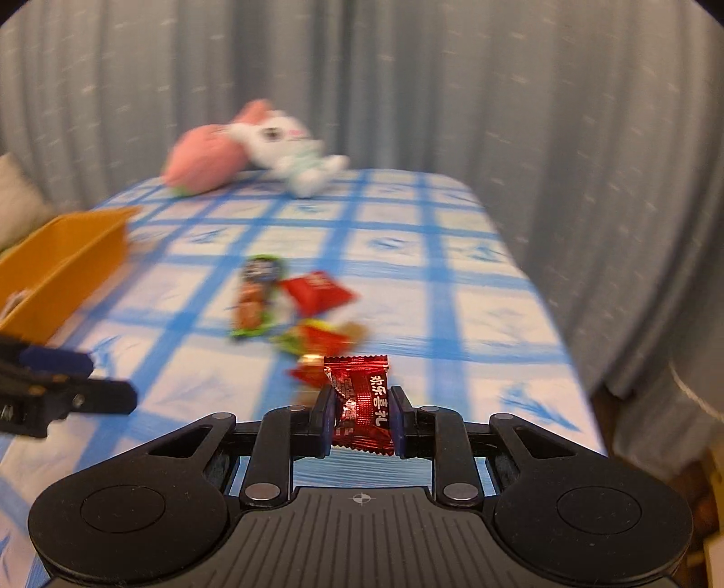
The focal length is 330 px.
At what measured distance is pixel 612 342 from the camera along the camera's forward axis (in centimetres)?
90.2

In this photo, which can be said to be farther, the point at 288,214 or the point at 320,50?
the point at 320,50

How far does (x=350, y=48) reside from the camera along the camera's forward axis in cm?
58.4

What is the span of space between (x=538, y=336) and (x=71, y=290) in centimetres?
48.5

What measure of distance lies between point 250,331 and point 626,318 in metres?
1.10

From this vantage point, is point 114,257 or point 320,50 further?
point 320,50

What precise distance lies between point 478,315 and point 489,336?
28mm

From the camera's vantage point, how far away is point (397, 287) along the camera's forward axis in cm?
33.4

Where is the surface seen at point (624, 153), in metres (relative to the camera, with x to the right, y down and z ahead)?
(0.716, -0.435, 0.631)

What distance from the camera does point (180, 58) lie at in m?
0.59

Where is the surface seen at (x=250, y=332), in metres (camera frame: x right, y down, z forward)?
(-0.091, 0.016, 0.268)

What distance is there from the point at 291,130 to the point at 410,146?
1.101ft

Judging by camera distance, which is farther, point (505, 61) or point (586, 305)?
point (586, 305)

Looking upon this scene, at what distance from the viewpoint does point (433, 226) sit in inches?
17.89

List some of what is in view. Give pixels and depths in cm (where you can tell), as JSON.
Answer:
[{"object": "blue-checked desk", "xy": [475, 281], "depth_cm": 34.8}, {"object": "orange plastic tray", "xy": [63, 271]}]

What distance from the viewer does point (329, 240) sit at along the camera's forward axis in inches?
16.05

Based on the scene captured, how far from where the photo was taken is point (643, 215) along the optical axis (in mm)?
677

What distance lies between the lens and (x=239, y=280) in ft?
1.12
